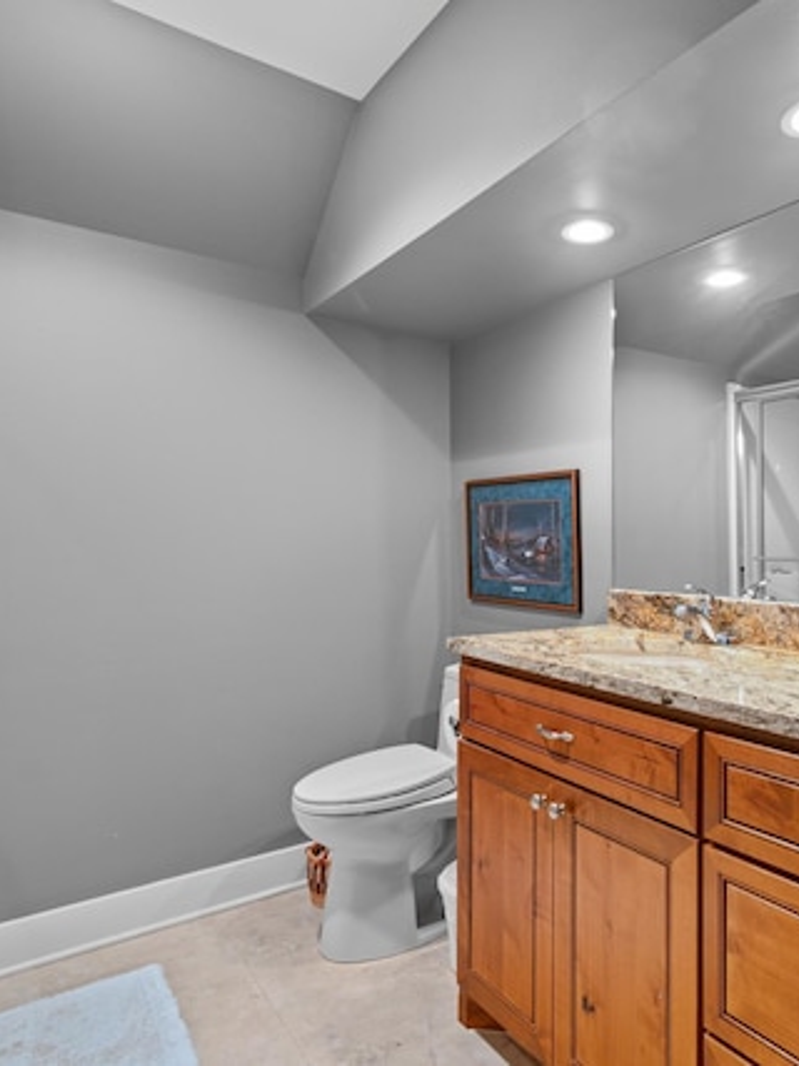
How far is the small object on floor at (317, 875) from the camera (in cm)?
230.7
